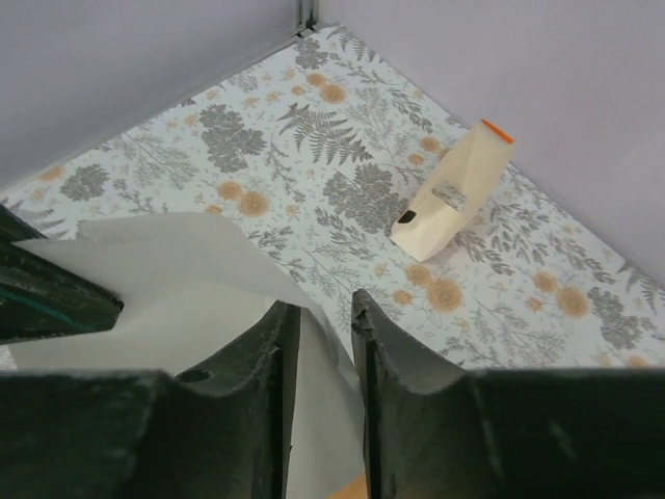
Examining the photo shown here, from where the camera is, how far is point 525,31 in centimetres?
49.4

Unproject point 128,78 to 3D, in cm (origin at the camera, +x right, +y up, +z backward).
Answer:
(-30.6, 26.0, -60.9)

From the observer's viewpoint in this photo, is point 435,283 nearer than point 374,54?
Yes

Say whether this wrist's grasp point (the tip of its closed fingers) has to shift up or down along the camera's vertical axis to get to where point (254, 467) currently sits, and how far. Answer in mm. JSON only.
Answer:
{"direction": "down", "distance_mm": 18}

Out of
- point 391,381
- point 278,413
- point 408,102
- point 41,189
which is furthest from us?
point 408,102

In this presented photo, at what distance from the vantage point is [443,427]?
4.7 cm

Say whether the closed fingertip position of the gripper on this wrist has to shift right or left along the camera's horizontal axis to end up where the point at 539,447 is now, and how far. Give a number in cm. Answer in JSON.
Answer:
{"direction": "right", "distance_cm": 1.8}

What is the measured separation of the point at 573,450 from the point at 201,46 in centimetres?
75.4

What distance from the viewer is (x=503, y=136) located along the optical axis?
0.464 m

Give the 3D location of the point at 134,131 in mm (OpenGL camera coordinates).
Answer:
(-289, 176, -595)

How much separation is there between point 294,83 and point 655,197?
0.527 m

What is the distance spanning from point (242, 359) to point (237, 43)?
743mm

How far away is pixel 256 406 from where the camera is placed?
0.065 m

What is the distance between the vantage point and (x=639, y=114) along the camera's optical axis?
45.4 centimetres

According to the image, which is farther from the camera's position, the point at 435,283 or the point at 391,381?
the point at 435,283

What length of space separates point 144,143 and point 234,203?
0.167 meters

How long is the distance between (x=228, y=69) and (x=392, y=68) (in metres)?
0.281

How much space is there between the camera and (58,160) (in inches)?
22.43

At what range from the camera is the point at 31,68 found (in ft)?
1.667

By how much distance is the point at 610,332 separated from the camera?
518 millimetres

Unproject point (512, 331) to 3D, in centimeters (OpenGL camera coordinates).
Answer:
(22.8, -10.0, -50.8)

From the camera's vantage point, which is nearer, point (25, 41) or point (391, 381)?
point (391, 381)

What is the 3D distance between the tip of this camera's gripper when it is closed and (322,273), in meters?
0.373

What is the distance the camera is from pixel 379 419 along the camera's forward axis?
0.267ft

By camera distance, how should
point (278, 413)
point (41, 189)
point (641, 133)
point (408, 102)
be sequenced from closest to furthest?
point (278, 413) → point (641, 133) → point (41, 189) → point (408, 102)

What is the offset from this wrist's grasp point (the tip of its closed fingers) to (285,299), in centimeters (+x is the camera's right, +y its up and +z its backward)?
(-1.3, 0.2, 1.7)

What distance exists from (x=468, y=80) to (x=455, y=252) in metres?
0.261
